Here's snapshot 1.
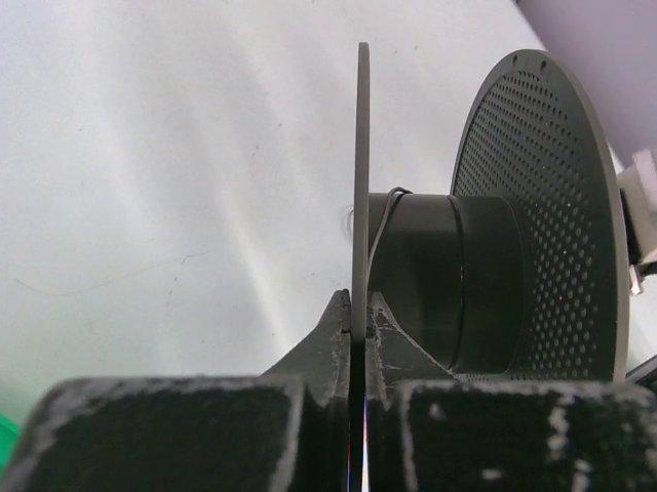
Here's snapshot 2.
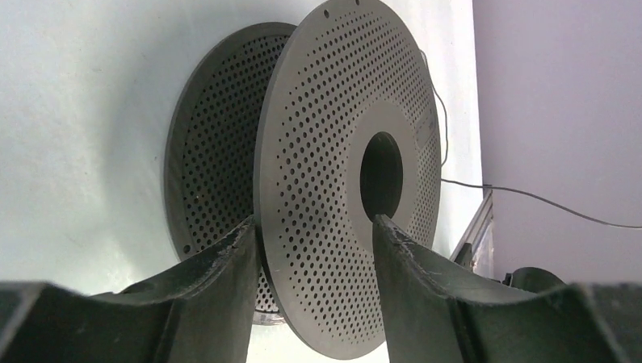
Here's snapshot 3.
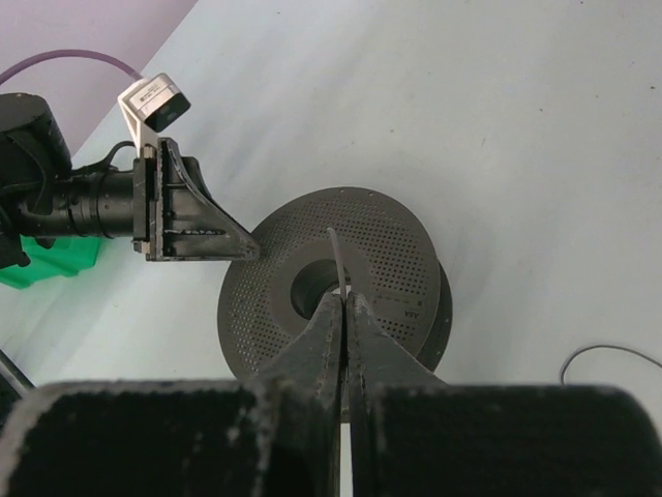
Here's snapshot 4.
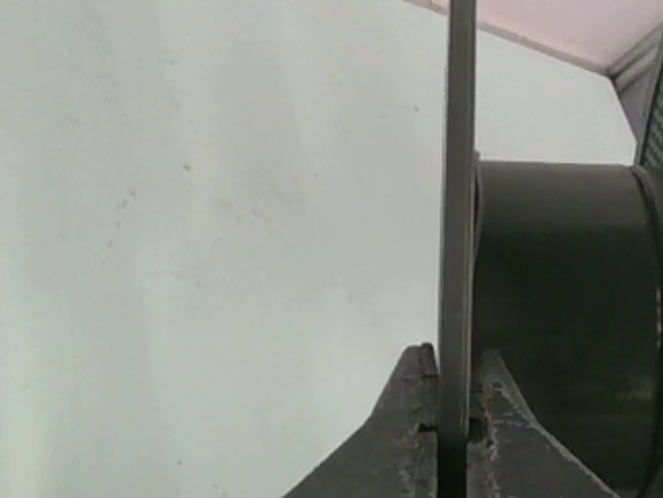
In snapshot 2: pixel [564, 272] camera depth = 28.5 inches
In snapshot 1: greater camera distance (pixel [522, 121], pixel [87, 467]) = pixel [522, 121]
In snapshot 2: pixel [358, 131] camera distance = 6.8 inches
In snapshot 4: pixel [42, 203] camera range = 21.1 inches
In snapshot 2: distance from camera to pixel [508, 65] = 25.2 inches
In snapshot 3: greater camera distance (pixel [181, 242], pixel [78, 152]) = pixel [78, 152]
